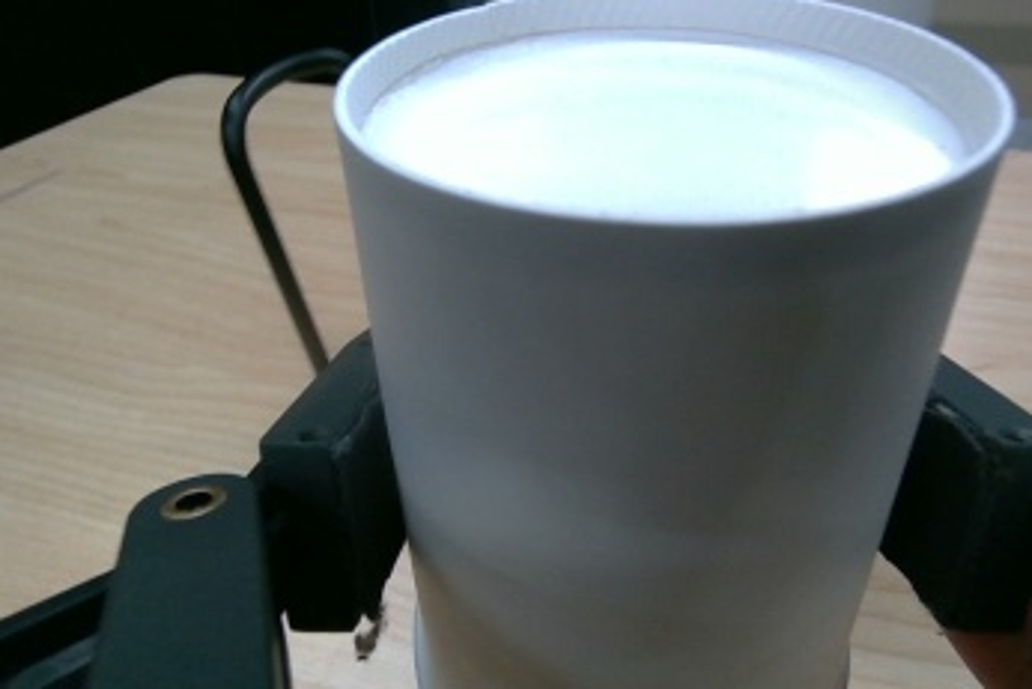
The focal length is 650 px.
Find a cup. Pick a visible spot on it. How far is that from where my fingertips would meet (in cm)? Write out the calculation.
Where the fingertips would meet: pixel (628, 380), depth ≈ 11.2 cm
Cup: pixel (711, 401), depth ≈ 5.0 cm
Ahead = object depth − fingertip depth = 5.0 − 11.2 = -6.2 cm
Right of the fingertips ≈ 0.1 cm
Down from the fingertips ≈ -0.3 cm
Straight-line distance = √(ahead² + right² + down²) = √((-6.2)² + 0.1² + (-0.3)²) = 6.2 cm
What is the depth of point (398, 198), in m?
0.049
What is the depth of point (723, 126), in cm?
6.5
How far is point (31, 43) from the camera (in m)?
1.003
